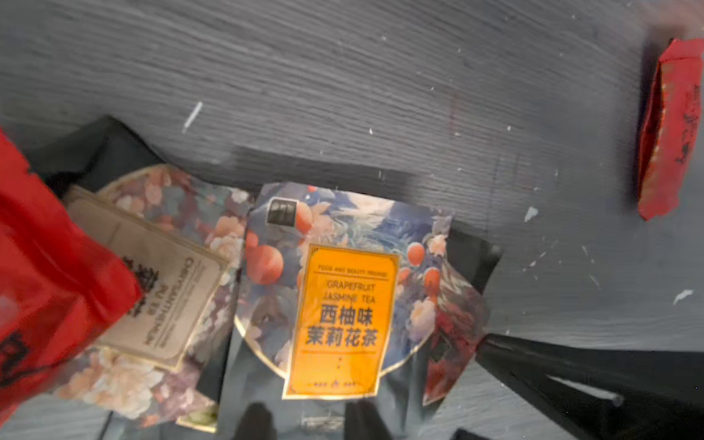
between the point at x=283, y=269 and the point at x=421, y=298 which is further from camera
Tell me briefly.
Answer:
I think the point at x=421, y=298.
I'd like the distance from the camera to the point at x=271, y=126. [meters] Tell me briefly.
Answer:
It's roughly 0.134m from the lens.
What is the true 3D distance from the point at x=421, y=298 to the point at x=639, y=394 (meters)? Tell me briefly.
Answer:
It comes to 0.086m.
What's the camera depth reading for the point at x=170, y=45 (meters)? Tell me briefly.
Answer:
Maybe 0.111m.
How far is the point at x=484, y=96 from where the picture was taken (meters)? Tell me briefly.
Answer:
About 0.192m from the camera.
